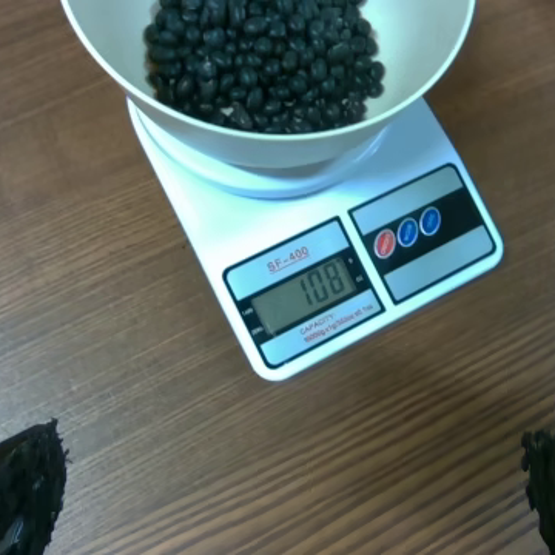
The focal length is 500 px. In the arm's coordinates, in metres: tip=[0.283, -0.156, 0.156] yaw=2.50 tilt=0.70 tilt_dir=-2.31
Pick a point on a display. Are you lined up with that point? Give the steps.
Display: at (322, 285)
Spot straight below the gripper: (279, 420)
Offset right in the image ≈ 0.019 m
Offset up in the image ≈ 0.067 m
Image right, in the arm's axes = (cos(yaw), sin(yaw)) = (cos(2.50), sin(2.50)) = (-0.801, 0.598)
Image up, in the arm's axes = (-sin(yaw), cos(yaw)) = (-0.598, -0.801)
Move = offset right × image right + offset up × image up = 0.019 × (-0.801, 0.598) + 0.067 × (-0.598, -0.801) = (-0.055, -0.042) m
Goal = tip + move = (0.283, -0.156) + (-0.055, -0.042) = (0.228, -0.198) m
Distance to move = √((-0.055)² + (-0.042)²) = 0.069 m
Lined up (within 0.02 m)? 0.069 ≥ 0.02, so no
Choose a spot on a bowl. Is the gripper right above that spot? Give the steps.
Bowl: at (421, 25)
Spot straight below the gripper: (279, 420)
Offset right in the image ≈ 0.061 m
Offset up in the image ≈ 0.183 m
Image right, in the arm's axes = (cos(yaw), sin(yaw)) = (cos(2.50), sin(2.50)) = (-0.801, 0.598)
Image up, in the arm's axes = (-sin(yaw), cos(yaw)) = (-0.598, -0.801)
Move = offset right × image right + offset up × image up = 0.061 × (-0.801, 0.598) + 0.183 × (-0.598, -0.801) = (-0.158, -0.110) m
Goal = tip + move = (0.283, -0.156) + (-0.158, -0.110) = (0.125, -0.266) m
Distance to move = √((-0.158)² + (-0.110)²) = 0.193 m
Lined up (within 0.02 m)? 0.193 ≥ 0.02, so no
